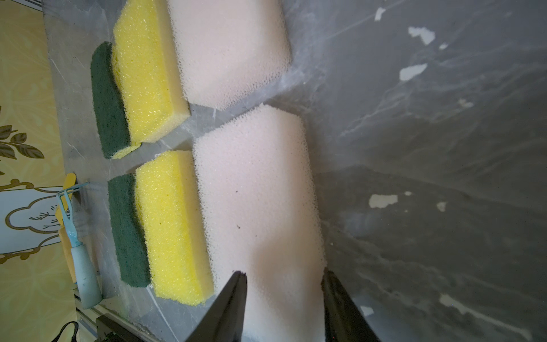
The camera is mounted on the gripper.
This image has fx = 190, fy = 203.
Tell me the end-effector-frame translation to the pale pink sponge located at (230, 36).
left: 2.8 centimeters, then up: 10.3 centimeters, then forward: 6.2 centimeters
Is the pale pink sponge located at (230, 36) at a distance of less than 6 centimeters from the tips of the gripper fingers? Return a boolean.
false
